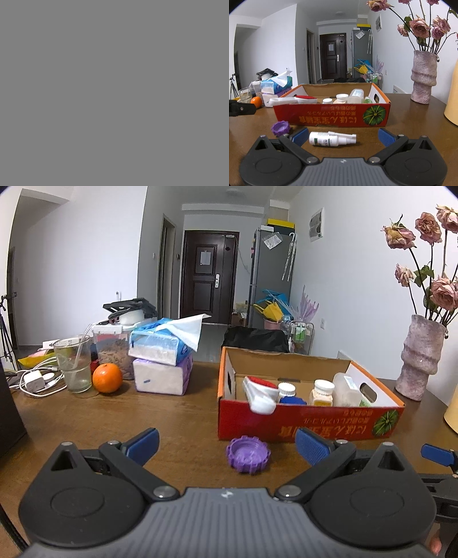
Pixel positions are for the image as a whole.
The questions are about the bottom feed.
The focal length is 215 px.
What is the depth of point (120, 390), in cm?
40.3
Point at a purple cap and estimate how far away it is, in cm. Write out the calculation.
Location: (247, 453)
Opposite edges: (225, 452), (269, 457)
Apparent size = √((269 - 225)² + (457 - 452)²) = 44 px
True size ≈ 5.6 cm
Depth = focal length × true size / apparent size = 215 × 5.6 / 44 = 27.4 cm
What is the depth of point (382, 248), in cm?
83.9
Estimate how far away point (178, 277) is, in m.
4.174
